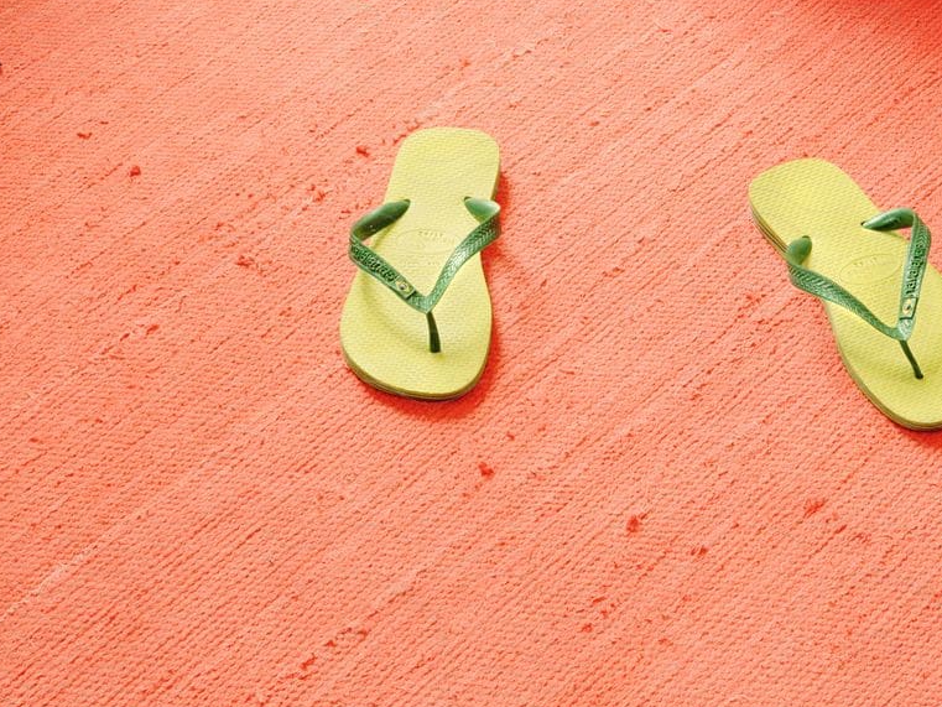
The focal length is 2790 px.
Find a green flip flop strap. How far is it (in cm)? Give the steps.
Position in the image: (848, 299)
Opposite edges: (785, 264), (921, 286)
Span in pixels = √((921 - 785)² + (286 - 264)²) = 138 px
Physical span ≈ 8.9 cm
Depth = focal length × physical span / span in pixels = 2790 × 8.9 / 138 = 179.9 cm
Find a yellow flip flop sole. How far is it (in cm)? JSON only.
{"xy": [881, 292], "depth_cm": 184.1}
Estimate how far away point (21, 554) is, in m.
1.74
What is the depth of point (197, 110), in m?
1.99
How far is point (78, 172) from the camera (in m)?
1.95
